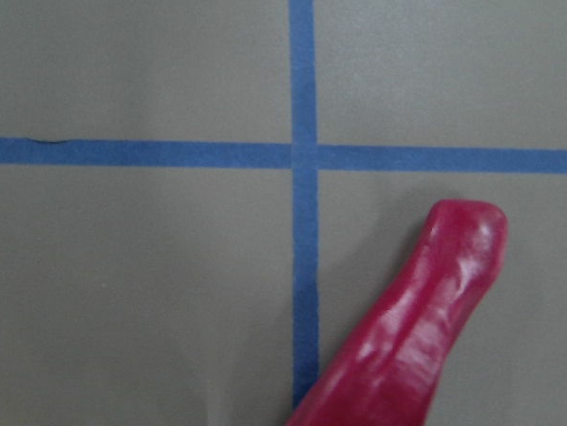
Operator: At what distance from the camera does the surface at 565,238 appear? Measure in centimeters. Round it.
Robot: It's roughly 18 cm from the lens.
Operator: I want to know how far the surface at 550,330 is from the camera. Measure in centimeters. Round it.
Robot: Estimated at 17 cm.
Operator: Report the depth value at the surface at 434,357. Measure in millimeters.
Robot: 148 mm from the camera.
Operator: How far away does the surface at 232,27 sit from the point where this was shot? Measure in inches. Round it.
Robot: 7 in or so.
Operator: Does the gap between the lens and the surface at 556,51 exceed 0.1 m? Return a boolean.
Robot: True
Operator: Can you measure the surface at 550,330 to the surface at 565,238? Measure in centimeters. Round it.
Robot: They're about 4 cm apart.
